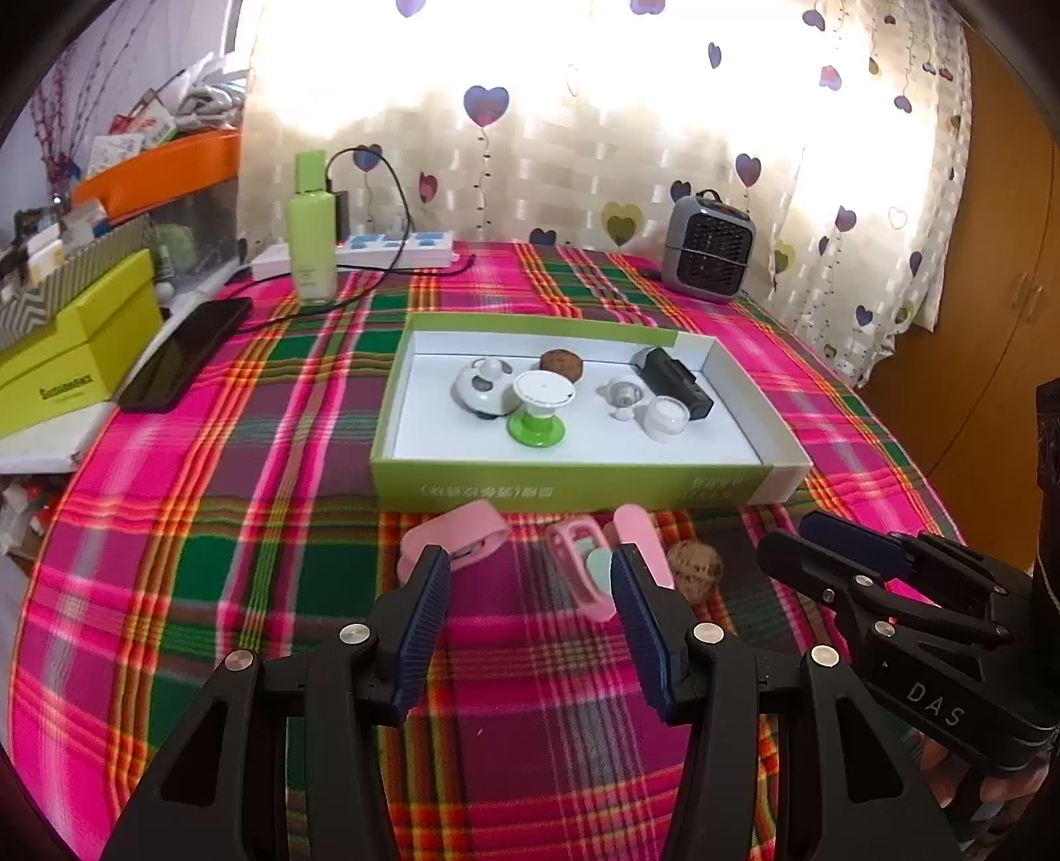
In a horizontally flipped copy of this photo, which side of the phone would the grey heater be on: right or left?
left

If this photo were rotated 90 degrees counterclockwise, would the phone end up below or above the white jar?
below

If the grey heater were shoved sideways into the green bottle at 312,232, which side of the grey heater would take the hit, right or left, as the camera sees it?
left

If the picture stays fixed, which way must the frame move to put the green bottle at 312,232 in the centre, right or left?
left

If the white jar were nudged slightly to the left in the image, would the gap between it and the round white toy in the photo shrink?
yes

